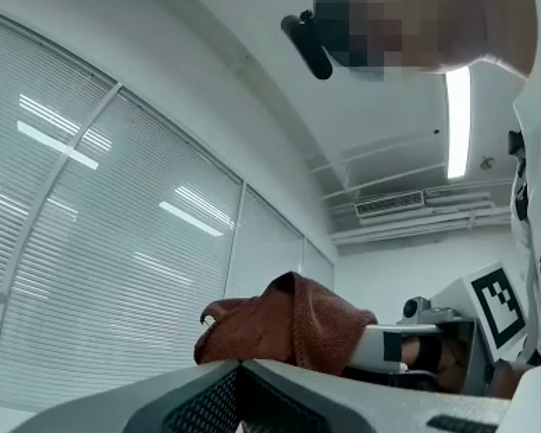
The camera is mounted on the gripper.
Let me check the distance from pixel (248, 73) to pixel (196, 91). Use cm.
Just about 83 centimetres.
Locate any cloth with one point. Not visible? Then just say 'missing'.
(287, 320)
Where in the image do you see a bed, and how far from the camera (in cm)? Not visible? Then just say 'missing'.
missing
